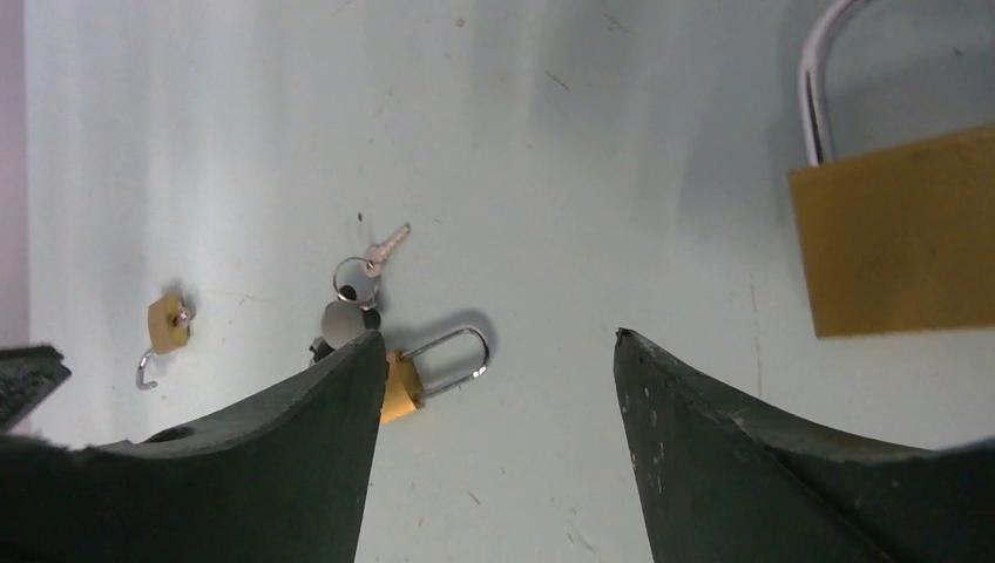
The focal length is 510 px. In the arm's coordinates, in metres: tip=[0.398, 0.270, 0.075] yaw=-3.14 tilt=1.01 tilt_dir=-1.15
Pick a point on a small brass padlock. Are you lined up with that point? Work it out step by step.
Small brass padlock: at (405, 395)
Where the gripper would land if lowered straight down: (580, 327)
Gap right in the picture ≈ -0.081 m
Gap up in the picture ≈ -0.034 m
Picture right, in the arm's axes = (cos(yaw), sin(yaw)) = (cos(-3.14), sin(-3.14)) = (-1.000, -0.002)
Picture up, in the arm's axes = (-sin(yaw), cos(yaw)) = (0.002, -1.000)
Move = gap right × picture right + gap up × picture up = -0.081 × (-1.000, -0.002) + (-0.034) × (0.002, -1.000) = (0.081, 0.034) m
Target = tip + move = (0.398, 0.270) + (0.081, 0.034) = (0.479, 0.304) m
Distance to move = √(0.081² + 0.034²) = 0.088 m
Lined up (within 0.02 m)? 0.088 ≥ 0.02, so no
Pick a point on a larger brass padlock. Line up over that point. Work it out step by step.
Larger brass padlock: at (897, 204)
Where the gripper would land if lowered straight down: (580, 327)
Gap right in the picture ≈ 0.098 m
Gap up in the picture ≈ 0.039 m
Picture right, in the arm's axes = (cos(yaw), sin(yaw)) = (cos(-3.14), sin(-3.14)) = (-1.000, -0.002)
Picture up, in the arm's axes = (-sin(yaw), cos(yaw)) = (0.002, -1.000)
Move = gap right × picture right + gap up × picture up = 0.098 × (-1.000, -0.002) + 0.039 × (0.002, -1.000) = (-0.098, -0.039) m
Target = tip + move = (0.398, 0.270) + (-0.098, -0.039) = (0.300, 0.231) m
Distance to move = √((-0.098)² + (-0.039)²) = 0.105 m
Lined up to begin with (within 0.02 m)? 0.105 ≥ 0.02, so no
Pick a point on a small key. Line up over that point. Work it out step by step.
Small key: at (378, 251)
Where the gripper would land if lowered straight down: (580, 327)
Gap right in the picture ≈ -0.106 m
Gap up in the picture ≈ 0.033 m
Picture right, in the arm's axes = (cos(yaw), sin(yaw)) = (cos(-3.14), sin(-3.14)) = (-1.000, -0.002)
Picture up, in the arm's axes = (-sin(yaw), cos(yaw)) = (0.002, -1.000)
Move = gap right × picture right + gap up × picture up = -0.106 × (-1.000, -0.002) + 0.033 × (0.002, -1.000) = (0.106, -0.033) m
Target = tip + move = (0.398, 0.270) + (0.106, -0.033) = (0.504, 0.237) m
Distance to move = √(0.106² + (-0.033)²) = 0.111 m
Lined up to begin with (within 0.02 m)? 0.111 ≥ 0.02, so no
